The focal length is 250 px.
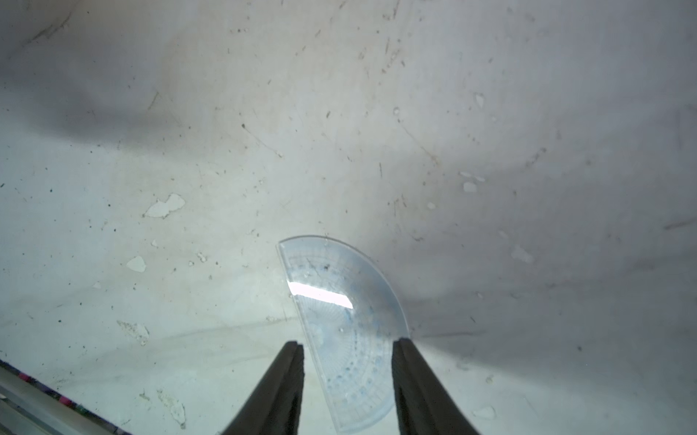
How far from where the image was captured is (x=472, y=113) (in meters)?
0.111

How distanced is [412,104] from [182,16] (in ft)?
0.483

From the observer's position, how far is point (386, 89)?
0.391 feet

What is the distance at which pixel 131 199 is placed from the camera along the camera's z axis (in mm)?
167

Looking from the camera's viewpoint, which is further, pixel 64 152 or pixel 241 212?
pixel 64 152

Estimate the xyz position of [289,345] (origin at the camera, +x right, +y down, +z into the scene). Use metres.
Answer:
(-0.021, 0.043, 0.090)

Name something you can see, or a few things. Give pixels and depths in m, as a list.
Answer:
- flat-lying protractor (340, 328): 0.136 m

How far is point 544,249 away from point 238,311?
0.165 metres

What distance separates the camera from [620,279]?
0.339ft

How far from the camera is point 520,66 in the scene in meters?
0.105

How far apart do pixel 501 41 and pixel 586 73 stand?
1.39 inches

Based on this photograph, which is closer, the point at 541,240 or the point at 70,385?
the point at 541,240

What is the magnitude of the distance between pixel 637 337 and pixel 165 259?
0.250m

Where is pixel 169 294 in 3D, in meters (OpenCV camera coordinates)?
(-0.121, 0.048, 0.166)

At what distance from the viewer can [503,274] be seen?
11.4 cm

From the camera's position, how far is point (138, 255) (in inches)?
6.70

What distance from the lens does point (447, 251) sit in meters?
0.119

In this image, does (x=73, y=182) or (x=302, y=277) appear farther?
(x=73, y=182)
